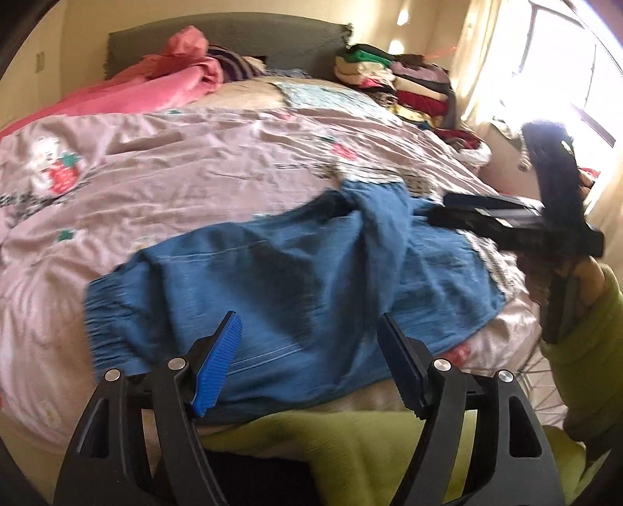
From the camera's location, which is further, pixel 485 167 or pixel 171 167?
pixel 485 167

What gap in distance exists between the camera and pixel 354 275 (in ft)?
0.732

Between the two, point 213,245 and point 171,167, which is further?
point 171,167

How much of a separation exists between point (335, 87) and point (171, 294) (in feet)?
5.338

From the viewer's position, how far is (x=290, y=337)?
0.598 feet

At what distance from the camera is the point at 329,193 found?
26.6cm

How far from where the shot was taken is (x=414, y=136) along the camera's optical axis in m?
0.667

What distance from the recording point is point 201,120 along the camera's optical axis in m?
0.465

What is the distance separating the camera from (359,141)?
512mm

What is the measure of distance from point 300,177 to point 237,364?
0.279 m

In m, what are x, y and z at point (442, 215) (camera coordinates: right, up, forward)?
(0.106, 0.032, 0.167)

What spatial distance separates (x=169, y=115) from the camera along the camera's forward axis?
43.2cm

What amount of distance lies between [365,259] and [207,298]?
0.150m

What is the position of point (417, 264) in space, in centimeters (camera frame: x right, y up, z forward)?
(12.2, -1.0, 24.8)

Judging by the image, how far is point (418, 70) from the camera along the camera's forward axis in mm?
1349

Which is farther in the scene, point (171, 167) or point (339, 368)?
point (171, 167)

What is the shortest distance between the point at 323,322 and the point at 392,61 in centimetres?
208.4
